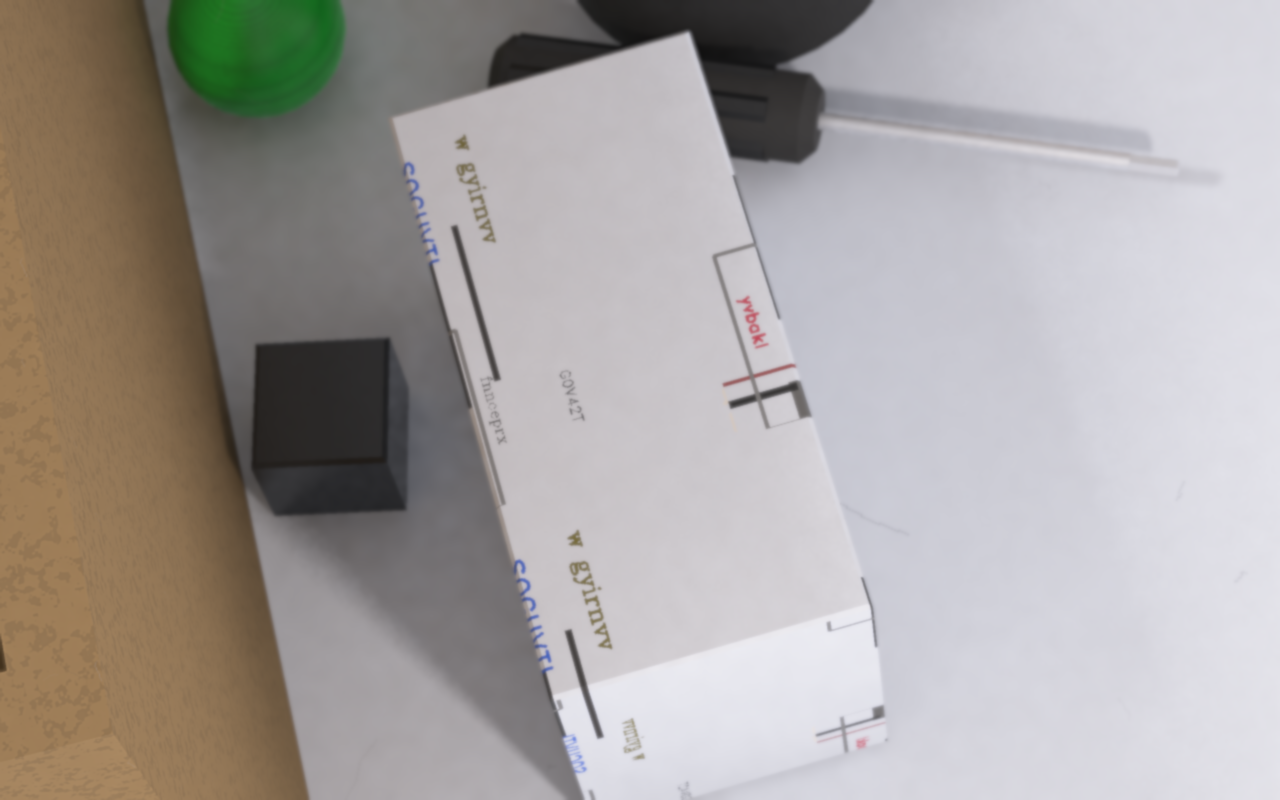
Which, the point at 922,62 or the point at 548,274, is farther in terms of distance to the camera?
the point at 922,62

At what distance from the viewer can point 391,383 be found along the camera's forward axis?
0.739 metres

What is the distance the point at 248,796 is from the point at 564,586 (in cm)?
6.9

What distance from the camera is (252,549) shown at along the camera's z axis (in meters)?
0.743

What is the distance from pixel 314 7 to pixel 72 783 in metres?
0.283

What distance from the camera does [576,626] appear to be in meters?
0.659

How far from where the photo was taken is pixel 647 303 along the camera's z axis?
68.3 centimetres

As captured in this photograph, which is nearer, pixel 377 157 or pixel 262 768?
pixel 262 768

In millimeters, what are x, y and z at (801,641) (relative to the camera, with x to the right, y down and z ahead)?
(29, 43, 661)

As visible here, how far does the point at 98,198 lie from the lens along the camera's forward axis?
0.639 m

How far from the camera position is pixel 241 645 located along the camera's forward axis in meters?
0.682

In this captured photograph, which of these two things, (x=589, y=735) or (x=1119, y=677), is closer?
(x=589, y=735)

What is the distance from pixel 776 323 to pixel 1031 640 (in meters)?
0.095

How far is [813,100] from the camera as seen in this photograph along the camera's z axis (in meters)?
0.762

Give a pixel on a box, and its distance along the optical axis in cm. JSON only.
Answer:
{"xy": [643, 428], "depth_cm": 67.3}

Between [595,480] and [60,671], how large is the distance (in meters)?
0.177

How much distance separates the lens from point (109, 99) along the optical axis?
0.693 m

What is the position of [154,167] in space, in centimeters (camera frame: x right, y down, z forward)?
(-9.7, -4.6, 74.2)
